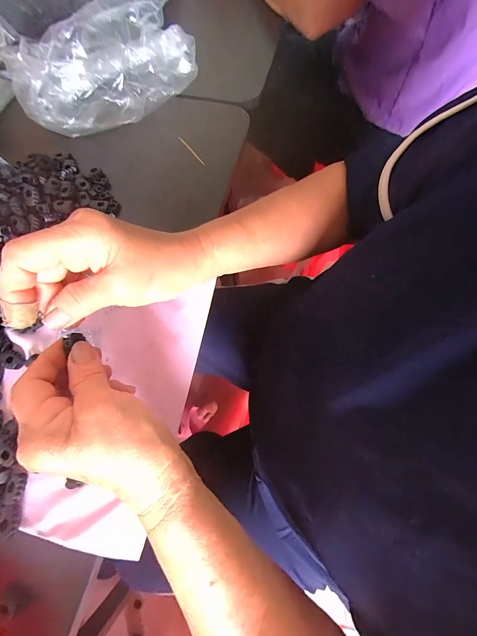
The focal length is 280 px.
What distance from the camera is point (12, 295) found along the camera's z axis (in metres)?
0.17

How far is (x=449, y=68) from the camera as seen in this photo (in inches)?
17.09

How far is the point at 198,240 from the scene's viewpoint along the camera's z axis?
0.22 m

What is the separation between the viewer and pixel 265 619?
0.18 metres

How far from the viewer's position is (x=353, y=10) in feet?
1.31

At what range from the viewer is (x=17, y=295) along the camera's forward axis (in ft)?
0.57

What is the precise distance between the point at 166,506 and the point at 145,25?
0.55 metres

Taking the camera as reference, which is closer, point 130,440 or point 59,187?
point 130,440

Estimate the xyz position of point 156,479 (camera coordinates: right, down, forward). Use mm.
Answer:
(-52, 102, 184)

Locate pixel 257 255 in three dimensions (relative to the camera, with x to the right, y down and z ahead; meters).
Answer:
(0.018, -0.060, 0.265)

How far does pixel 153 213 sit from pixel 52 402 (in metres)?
0.53

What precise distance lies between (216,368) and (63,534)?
0.963ft

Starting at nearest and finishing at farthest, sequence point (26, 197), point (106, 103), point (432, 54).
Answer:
point (26, 197)
point (106, 103)
point (432, 54)

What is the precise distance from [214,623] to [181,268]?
227 millimetres

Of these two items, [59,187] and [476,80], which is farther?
[476,80]

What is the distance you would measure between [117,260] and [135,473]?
0.13 m

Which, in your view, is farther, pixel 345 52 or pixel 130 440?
pixel 345 52

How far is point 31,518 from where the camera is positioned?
0.23 metres

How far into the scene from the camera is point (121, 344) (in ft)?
0.91

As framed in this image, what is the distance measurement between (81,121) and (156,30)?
16.4cm

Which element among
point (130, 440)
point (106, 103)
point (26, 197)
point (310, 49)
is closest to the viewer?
point (130, 440)

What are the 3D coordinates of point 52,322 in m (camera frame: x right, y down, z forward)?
(-0.130, 0.003, 0.197)

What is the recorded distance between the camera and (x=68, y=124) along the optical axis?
1.174 feet
